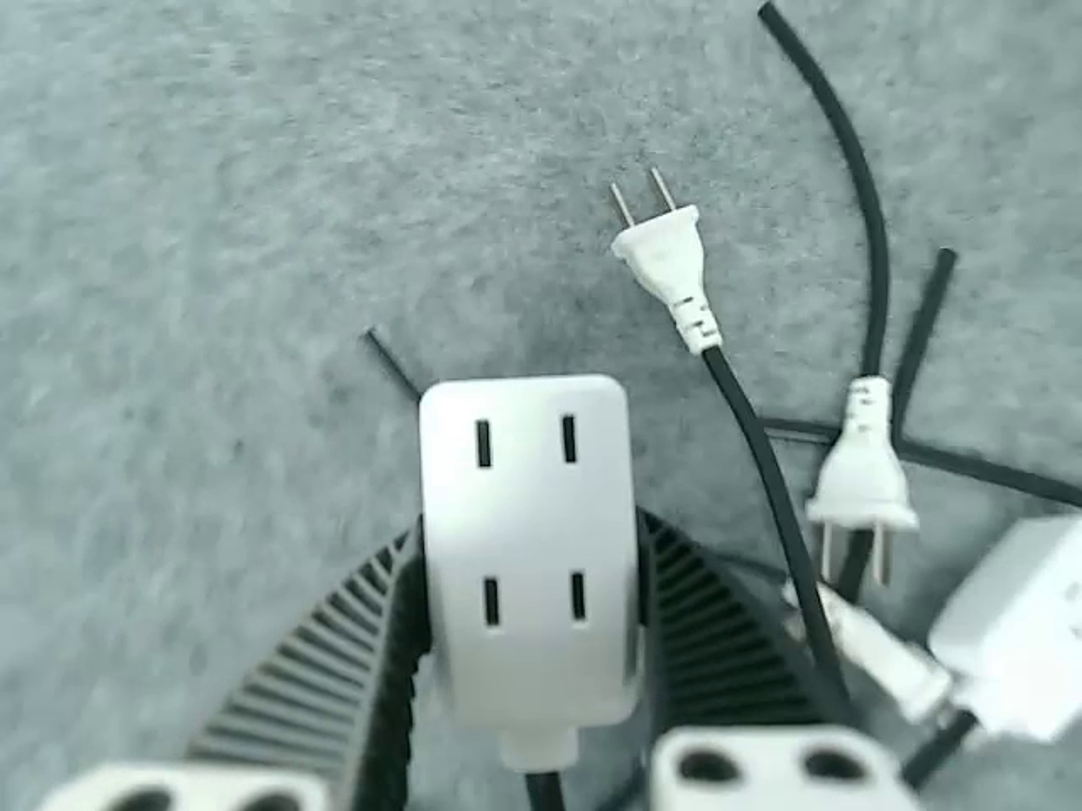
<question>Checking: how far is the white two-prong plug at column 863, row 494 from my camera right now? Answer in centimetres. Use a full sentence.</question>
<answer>Along the camera's viewing axis, the white two-prong plug at column 863, row 494 is 18.8 centimetres out.</answer>
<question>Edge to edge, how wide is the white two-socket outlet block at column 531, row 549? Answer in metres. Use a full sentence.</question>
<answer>A grasp on the white two-socket outlet block at column 531, row 549 requires a jaw opening of about 0.032 metres.</answer>
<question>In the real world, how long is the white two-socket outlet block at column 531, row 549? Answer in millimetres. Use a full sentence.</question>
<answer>The object referred to as the white two-socket outlet block at column 531, row 549 is roughly 63 millimetres long.</answer>
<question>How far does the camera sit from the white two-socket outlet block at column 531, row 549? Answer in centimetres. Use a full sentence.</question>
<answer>The white two-socket outlet block at column 531, row 549 sits 11.6 centimetres from the camera.</answer>
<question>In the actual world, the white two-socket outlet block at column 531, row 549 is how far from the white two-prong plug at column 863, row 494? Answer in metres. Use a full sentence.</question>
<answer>The actual distance between the white two-socket outlet block at column 531, row 549 and the white two-prong plug at column 863, row 494 is close to 0.108 metres.</answer>
